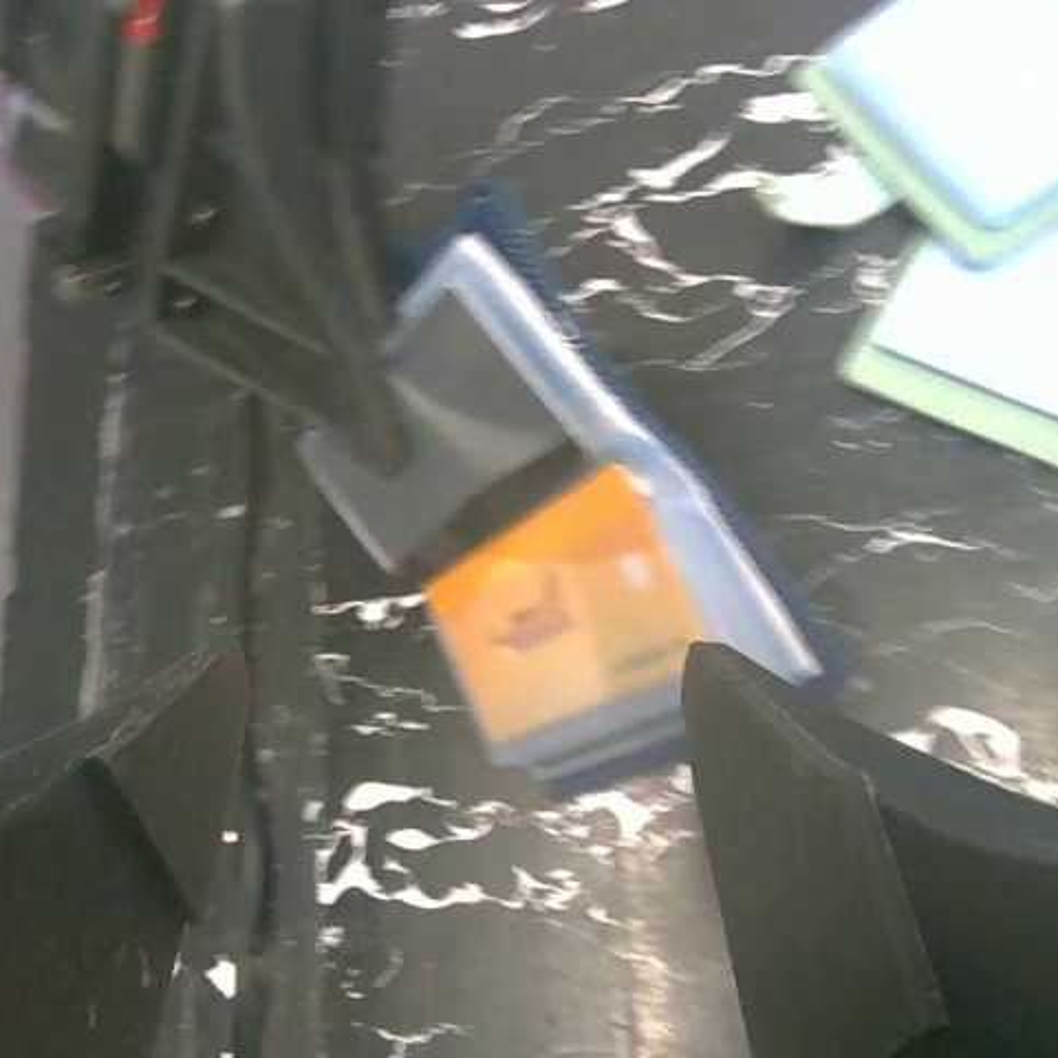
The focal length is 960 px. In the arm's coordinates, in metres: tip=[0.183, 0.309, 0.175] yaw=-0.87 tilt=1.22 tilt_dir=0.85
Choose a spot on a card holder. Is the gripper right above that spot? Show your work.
Card holder: at (1008, 104)
Spot straight below the gripper: (608, 732)
Error right in the image ≈ 0.126 m
Error up in the image ≈ 0.177 m
Image right, in the arm's axes = (cos(yaw), sin(yaw)) = (cos(-0.87), sin(-0.87)) = (0.645, -0.764)
Image up, in the arm's axes = (-sin(yaw), cos(yaw)) = (0.764, 0.645)
Move = error right * image right + error up * image up = 0.126 * (0.645, -0.764) + 0.177 * (0.764, 0.645) = (0.216, 0.018) m
Goal = tip + move = (0.183, 0.309) + (0.216, 0.018) = (0.399, 0.327) m
Length of the move = sqrt(0.216^2 + 0.018^2) = 0.217 m
Lined up (within 0.02 m)? 0.217 >= 0.02, so no
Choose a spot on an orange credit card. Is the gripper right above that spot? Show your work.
Orange credit card: at (567, 622)
Spot straight below the gripper: (608, 732)
Error right in the image ≈ -0.007 m
Error up in the image ≈ 0.028 m
Image right, in the arm's axes = (cos(yaw), sin(yaw)) = (cos(-0.87), sin(-0.87)) = (0.645, -0.764)
Image up, in the arm's axes = (-sin(yaw), cos(yaw)) = (0.764, 0.645)
Move = error right * image right + error up * image up = -0.007 * (0.645, -0.764) + 0.028 * (0.764, 0.645) = (0.017, 0.023) m
Goal = tip + move = (0.183, 0.309) + (0.017, 0.023) = (0.200, 0.332) m
Length of the move = sqrt(0.017^2 + 0.023^2) = 0.029 m
Lined up (within 0.02 m)? 0.029 >= 0.02, so no
